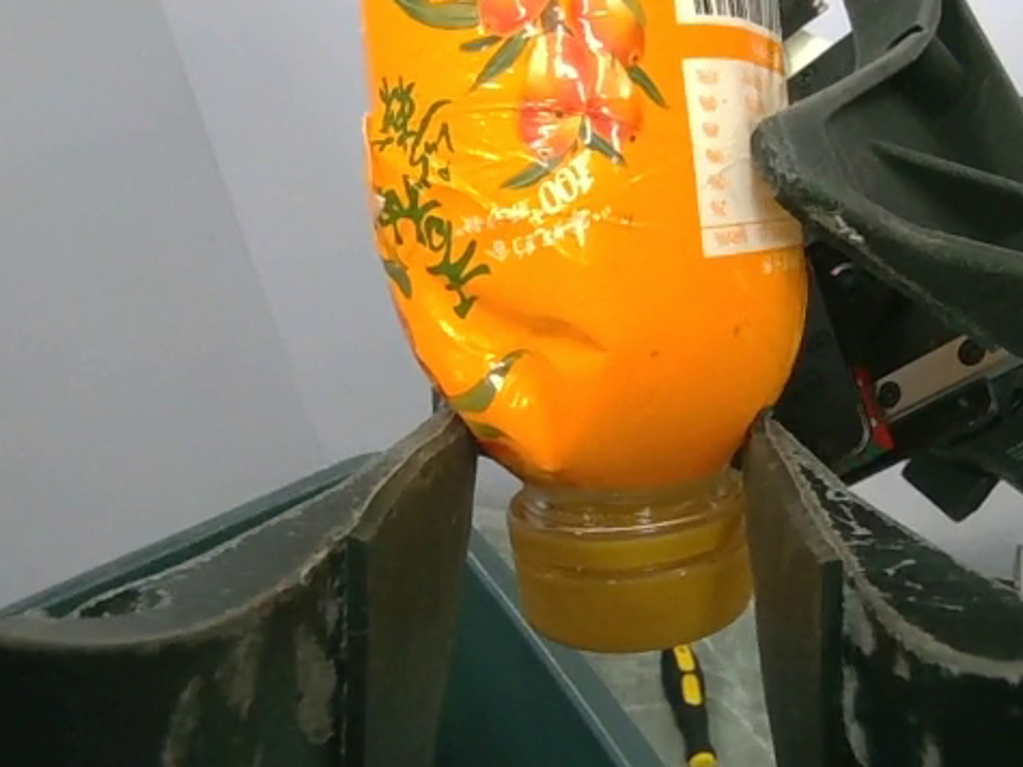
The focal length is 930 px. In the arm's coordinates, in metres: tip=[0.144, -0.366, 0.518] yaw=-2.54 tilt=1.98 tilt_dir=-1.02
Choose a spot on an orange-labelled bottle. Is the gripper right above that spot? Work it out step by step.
Orange-labelled bottle: pixel (591, 242)
Going straight down, the gripper lands at: (610, 434)
Error right in the picture ~ 0.003 m
Error up in the picture ~ -0.010 m (measured in the arm's xy plane; from this camera angle, the point appears above the landing spot)
Picture right, in the arm's axes = (cos(yaw), sin(yaw)) = (cos(-2.54), sin(-2.54)) = (-0.824, -0.566)
Picture up, in the arm's axes = (-sin(yaw), cos(yaw)) = (0.566, -0.824)
Move = error right * picture right + error up * picture up = 0.003 * (-0.824, -0.566) + (-0.010) * (0.566, -0.824) = (-0.008, 0.007) m
Target = tip + move = (0.144, -0.366) + (-0.008, 0.007) = (0.136, -0.359) m
Distance to move = sqrt((-0.008)**2 + 0.007**2) = 0.011 m
Lined up (within 0.02 m)? 0.011 < 0.02, so yes
